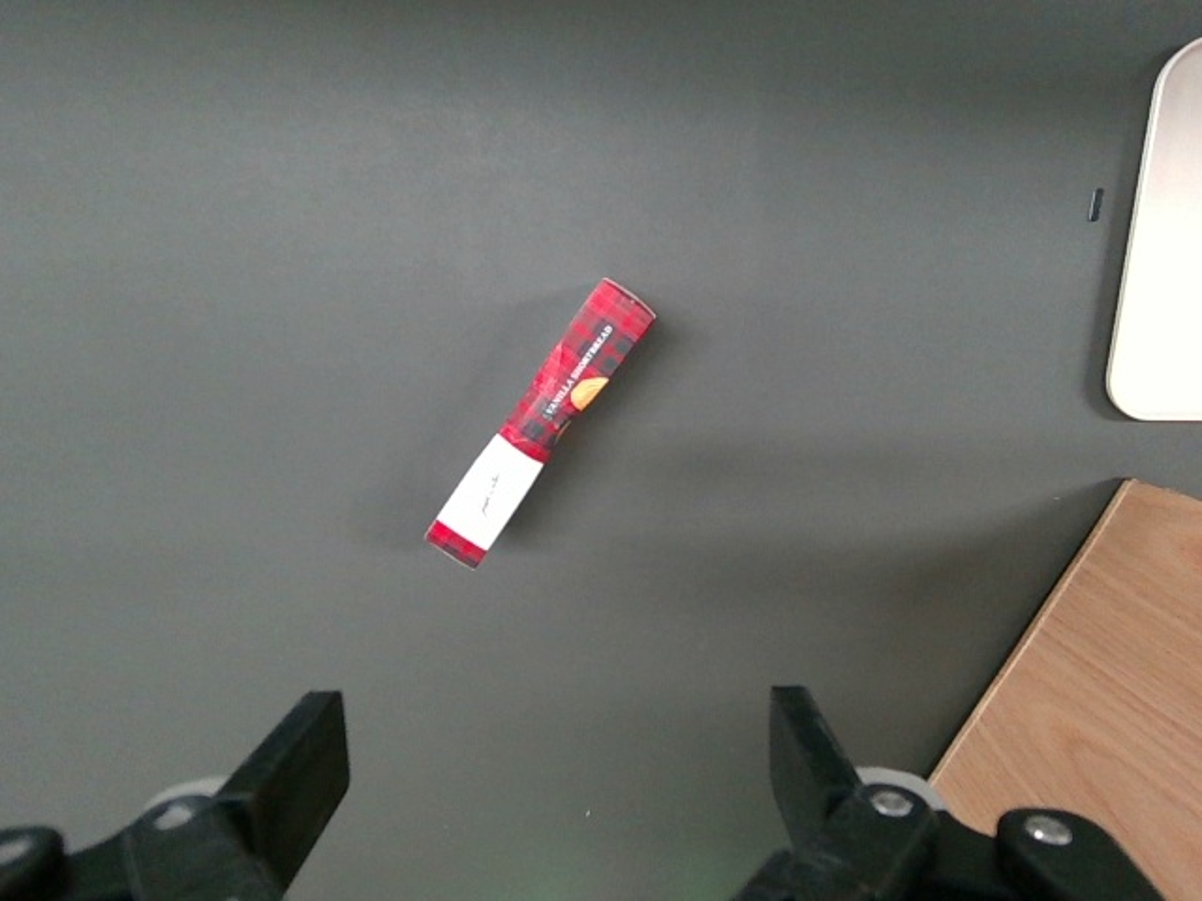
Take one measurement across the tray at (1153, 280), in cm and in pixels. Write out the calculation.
True span ≈ 24.0 cm
Opposite edges: (1153, 85), (1153, 421)
Apparent span = 421 − 85 = 336 px
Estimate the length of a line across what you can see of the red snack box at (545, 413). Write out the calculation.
True span ≈ 22.2 cm
Opposite edges: (446, 553), (632, 293)
Apparent span = √((632 − 446)² + (553 − 293)²) = 320 px
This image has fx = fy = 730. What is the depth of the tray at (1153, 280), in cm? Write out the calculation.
Distance = focal length × true span / apparent span = 730 × 24.0 / 336 = 52.1 cm
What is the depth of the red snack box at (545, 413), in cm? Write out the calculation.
Distance = focal length × true span / apparent span = 730 × 22.2 / 320 = 50.6 cm
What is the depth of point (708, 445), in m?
0.562
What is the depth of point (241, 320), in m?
0.534
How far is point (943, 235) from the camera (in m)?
0.525
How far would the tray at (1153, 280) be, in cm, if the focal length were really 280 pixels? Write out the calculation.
Distance = focal length × true span / apparent span = 280 × 24.0 / 336 = 20.0 cm
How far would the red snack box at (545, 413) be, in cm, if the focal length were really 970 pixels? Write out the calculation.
Distance = focal length × true span / apparent span = 970 × 22.2 / 320 = 67.3 cm
